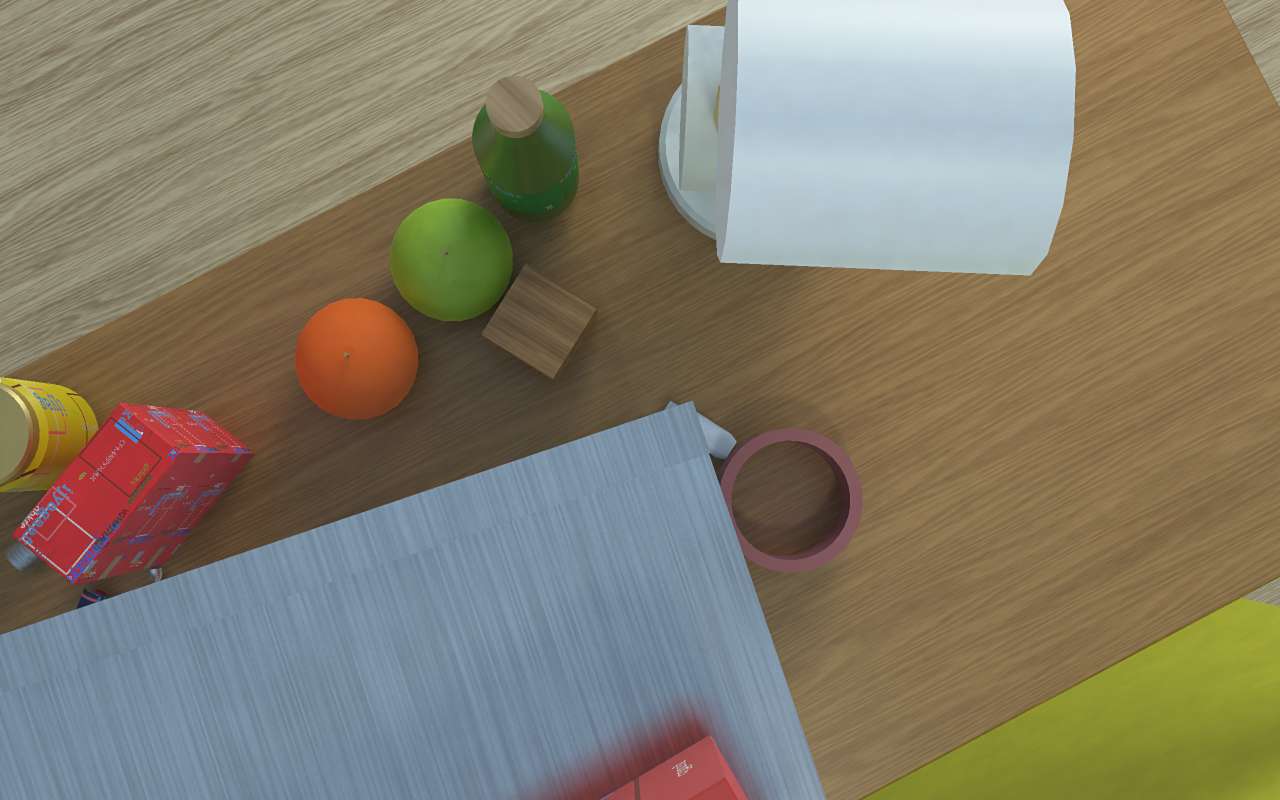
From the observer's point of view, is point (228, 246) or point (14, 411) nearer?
point (14, 411)

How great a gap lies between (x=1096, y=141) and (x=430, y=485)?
50.2cm

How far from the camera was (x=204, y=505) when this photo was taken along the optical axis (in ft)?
3.503

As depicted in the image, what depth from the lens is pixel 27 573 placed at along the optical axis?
1078 millimetres

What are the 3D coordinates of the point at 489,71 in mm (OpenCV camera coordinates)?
(-169, -368, 1851)

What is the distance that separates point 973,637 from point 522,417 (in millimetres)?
334

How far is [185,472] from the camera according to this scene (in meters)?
0.950

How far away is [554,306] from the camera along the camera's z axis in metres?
1.047

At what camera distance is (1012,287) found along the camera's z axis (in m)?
1.106

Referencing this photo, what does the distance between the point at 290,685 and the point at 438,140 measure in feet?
4.591

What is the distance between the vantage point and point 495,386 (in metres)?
1.098

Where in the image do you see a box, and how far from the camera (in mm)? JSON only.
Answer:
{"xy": [132, 492], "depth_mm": 906}

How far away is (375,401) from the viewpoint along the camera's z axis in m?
1.038

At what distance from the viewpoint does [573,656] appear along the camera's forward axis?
1.663 ft

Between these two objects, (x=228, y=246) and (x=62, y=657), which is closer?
(x=62, y=657)

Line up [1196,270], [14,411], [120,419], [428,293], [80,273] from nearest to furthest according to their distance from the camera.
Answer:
1. [120,419]
2. [14,411]
3. [428,293]
4. [1196,270]
5. [80,273]

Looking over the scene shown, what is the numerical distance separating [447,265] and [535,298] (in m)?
0.060

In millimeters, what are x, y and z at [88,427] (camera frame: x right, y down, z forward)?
(-356, 18, 1066)
